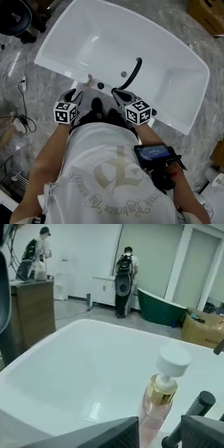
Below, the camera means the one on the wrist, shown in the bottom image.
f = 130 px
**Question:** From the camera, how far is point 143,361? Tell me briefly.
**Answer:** Depth: 0.88 m.

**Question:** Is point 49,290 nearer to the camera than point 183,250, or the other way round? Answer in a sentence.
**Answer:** The nearer one is point 49,290.

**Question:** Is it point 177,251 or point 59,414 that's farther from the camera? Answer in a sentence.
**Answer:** The more distant is point 177,251.

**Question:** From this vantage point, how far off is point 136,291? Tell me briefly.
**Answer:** Looks like 3.36 m.

